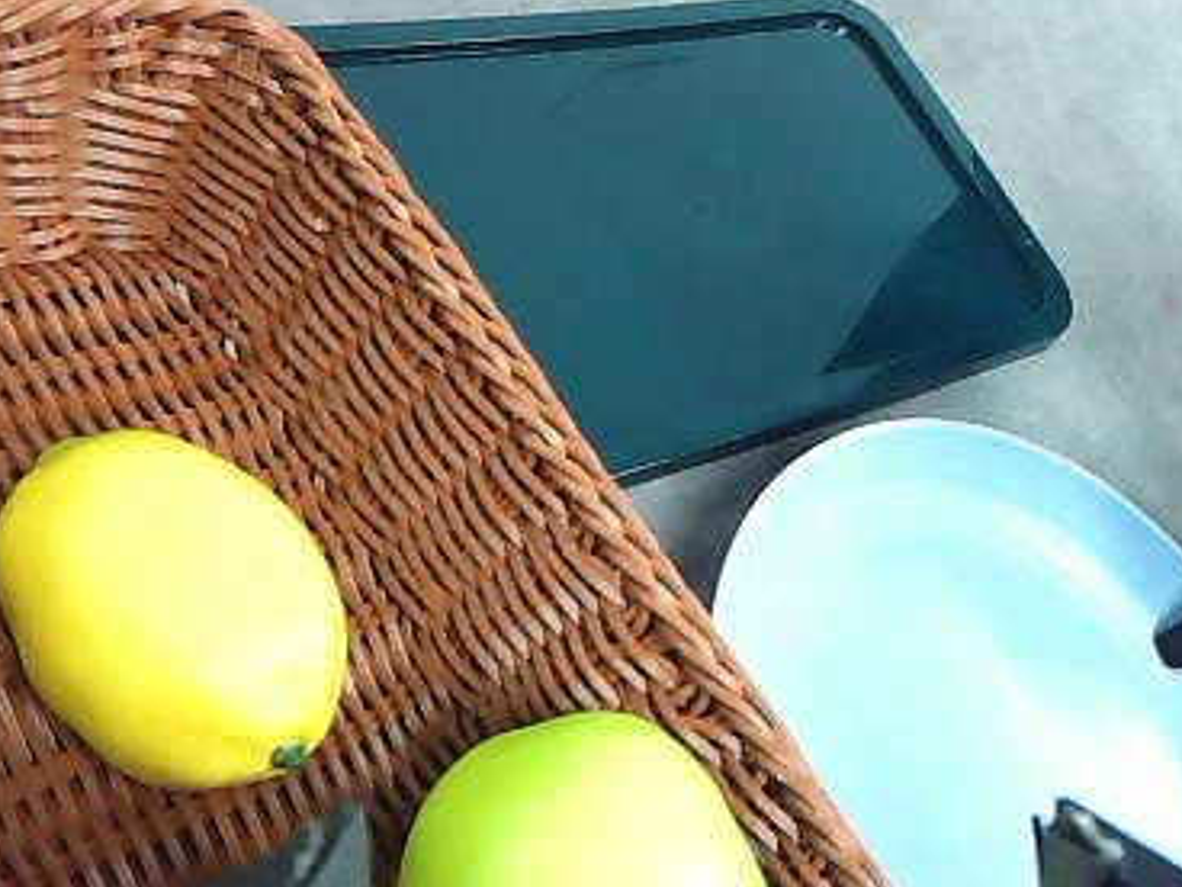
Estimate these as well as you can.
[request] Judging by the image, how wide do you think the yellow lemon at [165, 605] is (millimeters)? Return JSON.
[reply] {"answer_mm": 76}
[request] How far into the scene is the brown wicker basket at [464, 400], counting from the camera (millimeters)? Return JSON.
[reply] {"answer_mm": 330}
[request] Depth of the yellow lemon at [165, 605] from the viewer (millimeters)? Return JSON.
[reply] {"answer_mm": 269}
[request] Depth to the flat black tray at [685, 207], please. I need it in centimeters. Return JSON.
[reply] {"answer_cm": 47.1}
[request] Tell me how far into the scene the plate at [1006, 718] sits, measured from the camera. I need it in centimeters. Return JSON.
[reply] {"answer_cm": 42.6}
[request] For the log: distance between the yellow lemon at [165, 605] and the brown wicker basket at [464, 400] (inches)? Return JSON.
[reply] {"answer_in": 3.5}
